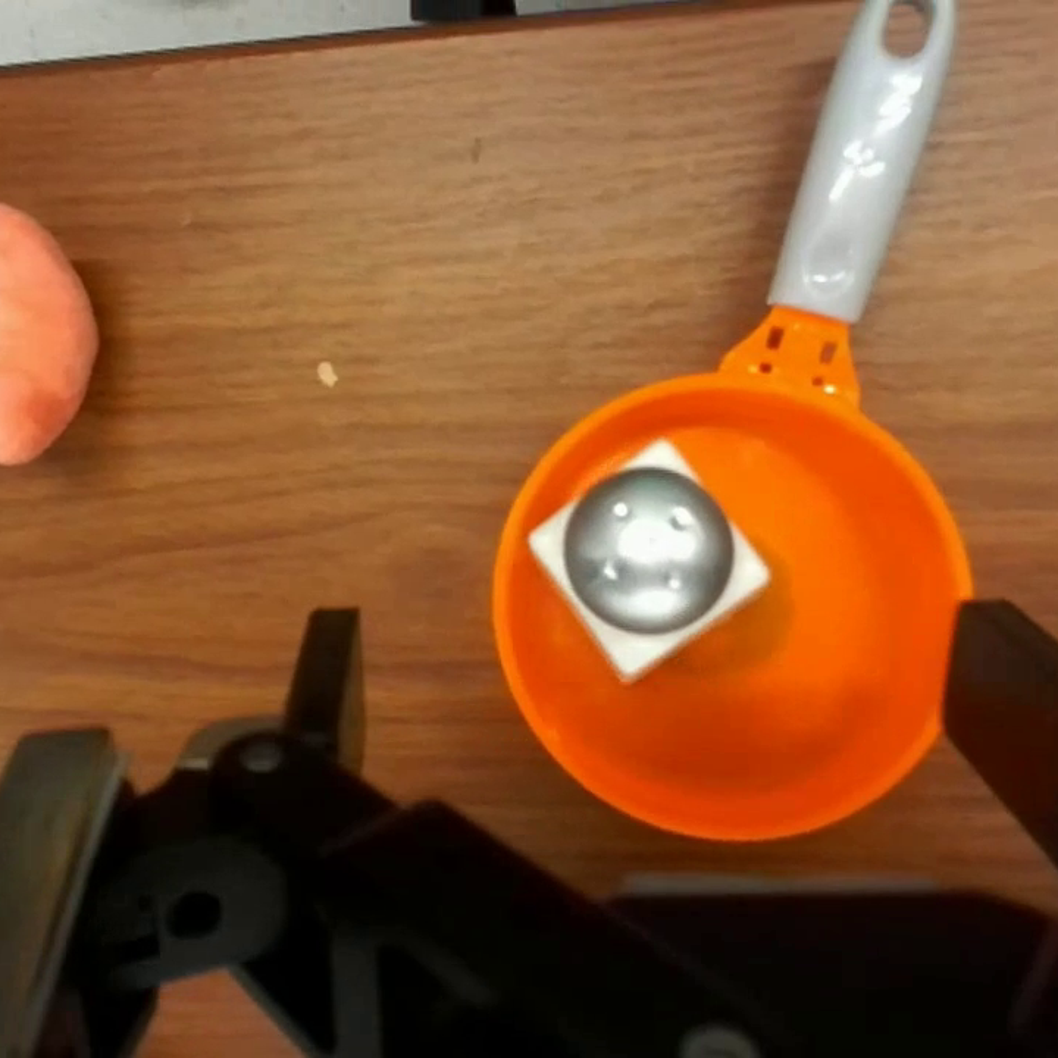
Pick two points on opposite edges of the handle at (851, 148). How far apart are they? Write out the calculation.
Actual size ≈ 1.9 cm
Opposite edges: (814, 137), (915, 169)
Apparent size = √((915 - 814)² + (169 - 137)²) = 106 px
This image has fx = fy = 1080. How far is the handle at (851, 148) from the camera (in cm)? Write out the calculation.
Depth = focal length · actual size / apparent size = 1080 · 1.9 / 106 = 19.4 cm
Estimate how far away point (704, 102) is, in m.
0.230
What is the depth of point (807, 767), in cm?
21.7
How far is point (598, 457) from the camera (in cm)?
22.3
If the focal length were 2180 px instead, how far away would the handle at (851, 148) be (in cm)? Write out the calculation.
Depth = focal length · actual size / apparent size = 2180 · 1.9 / 106 = 39.1 cm
